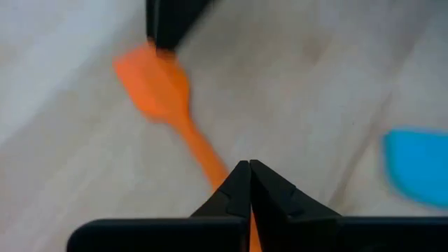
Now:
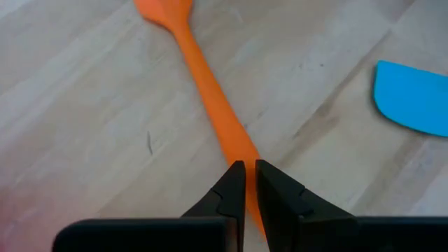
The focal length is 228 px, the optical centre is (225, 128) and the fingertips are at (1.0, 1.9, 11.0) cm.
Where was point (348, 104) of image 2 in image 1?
[365, 184]
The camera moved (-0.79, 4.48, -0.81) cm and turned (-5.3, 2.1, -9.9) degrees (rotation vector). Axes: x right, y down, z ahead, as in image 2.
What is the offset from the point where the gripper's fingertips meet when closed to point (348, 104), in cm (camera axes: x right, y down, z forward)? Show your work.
Match in image 1: (365, 184)
Lens distortion: small
Without the rotation = (365, 184) rotated by (5.3, -2.1, 9.9) degrees = (341, 183)
Parallax in y = 183 - 104 = 79 px
Pixels from centre = 183 - 128 = 55 px
Depth = (focal length * move down - pixels from centre * move ahead) / parallax = (228 * 4.48 - 55 * (-0.81)) / 79 = (1021.44 - (-44.55)) / 79 = 1065.99 / 79 = 13.5 cm
Right of the camera = (x - centre x) * depth / focal length = (348 - 225) * 13.5 / 228 = 7.3 cm
Down from the camera = (y - centre y) * depth / focal length = (104 - 128) * 13.5 / 228 = -1.4 cm
From the fingertips = (right, down, depth) - fingertips = (7.3, -1.4, 13.5) - (1.0, 1.9, 11.0) = (6.3, -3.3, 2.5) cm
Would the fingertips close on that exact spot? no
